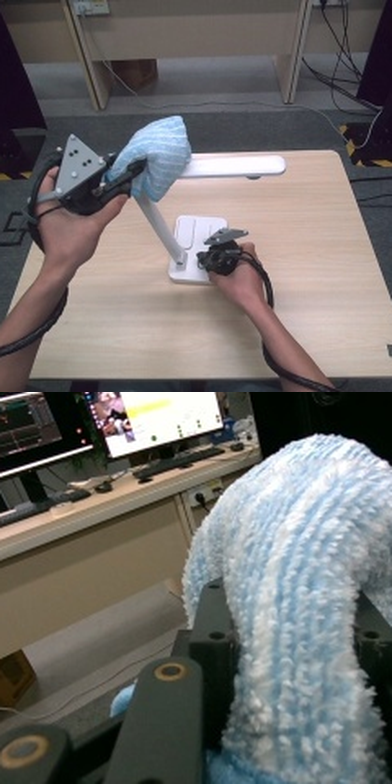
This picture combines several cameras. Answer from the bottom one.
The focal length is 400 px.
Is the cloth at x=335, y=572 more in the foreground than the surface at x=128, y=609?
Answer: yes
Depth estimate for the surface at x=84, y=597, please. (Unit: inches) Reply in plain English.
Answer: The z-distance from the camera to the surface at x=84, y=597 is 65.3 inches.
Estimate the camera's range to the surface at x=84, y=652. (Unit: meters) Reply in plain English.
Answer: The estimated depth of the surface at x=84, y=652 from the camera is 2.122 meters.
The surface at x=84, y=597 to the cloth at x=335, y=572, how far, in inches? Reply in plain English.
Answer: The estimated distance from the cloth at x=335, y=572 to the surface at x=84, y=597 is 65.0 inches.
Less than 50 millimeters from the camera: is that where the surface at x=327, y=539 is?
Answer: no
